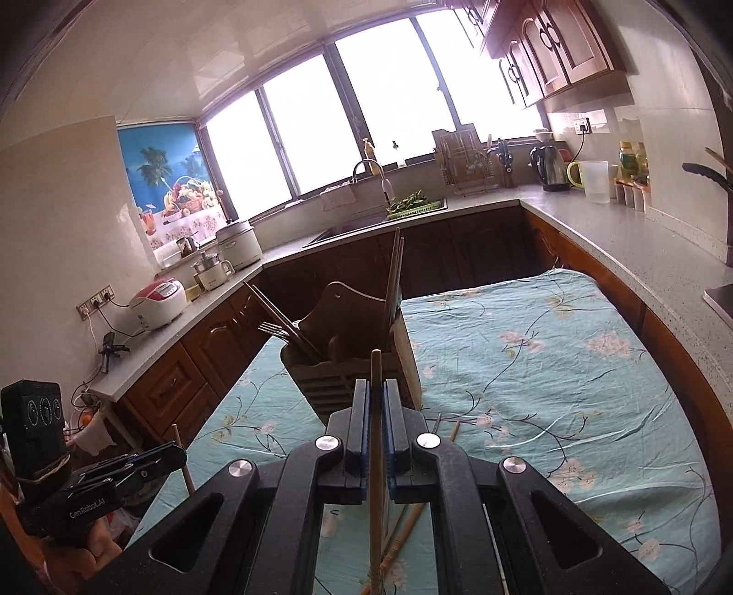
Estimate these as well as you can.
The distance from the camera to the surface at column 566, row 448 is 23 centimeters.
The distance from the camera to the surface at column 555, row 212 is 76 centimeters.
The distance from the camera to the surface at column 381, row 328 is 34 centimeters.
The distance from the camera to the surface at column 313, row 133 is 178 centimeters.
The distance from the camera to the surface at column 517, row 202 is 107 centimeters.
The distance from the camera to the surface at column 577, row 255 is 61 centimeters.
